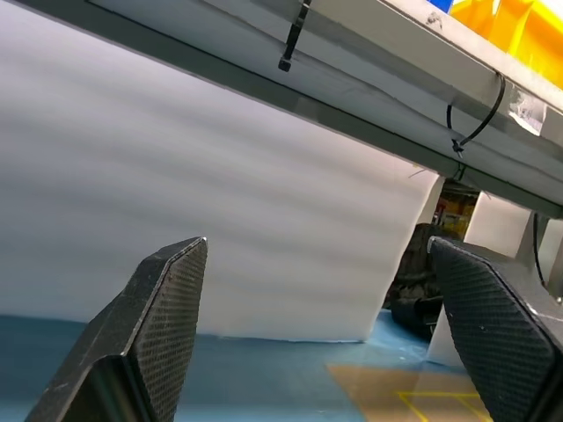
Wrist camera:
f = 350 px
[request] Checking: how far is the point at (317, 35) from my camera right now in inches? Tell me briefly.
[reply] It's roughly 10.0 inches from the lens.
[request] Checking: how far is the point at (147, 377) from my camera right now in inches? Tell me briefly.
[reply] It's roughly 2.4 inches from the lens.
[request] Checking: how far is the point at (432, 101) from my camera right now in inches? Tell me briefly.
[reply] It's roughly 12.5 inches from the lens.
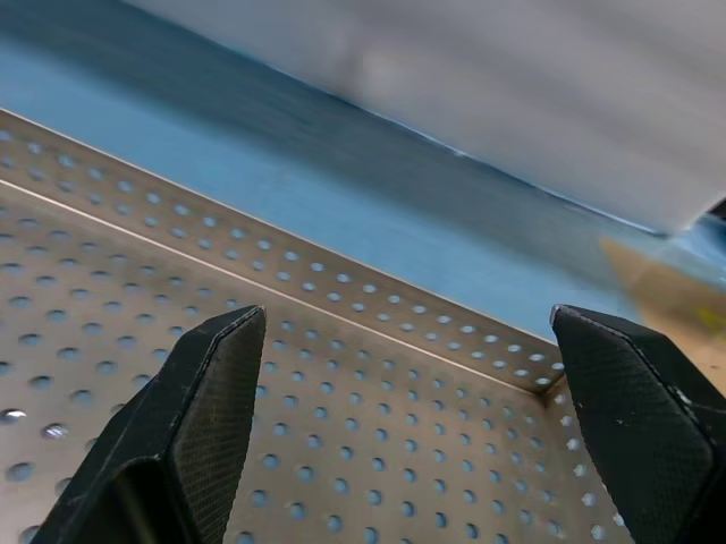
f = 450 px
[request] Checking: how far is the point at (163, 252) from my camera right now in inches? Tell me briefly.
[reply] It's roughly 9.1 inches from the lens.
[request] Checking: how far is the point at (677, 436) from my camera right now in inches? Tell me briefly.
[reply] It's roughly 2.5 inches from the lens.
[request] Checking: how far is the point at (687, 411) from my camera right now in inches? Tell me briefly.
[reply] It's roughly 2.4 inches from the lens.
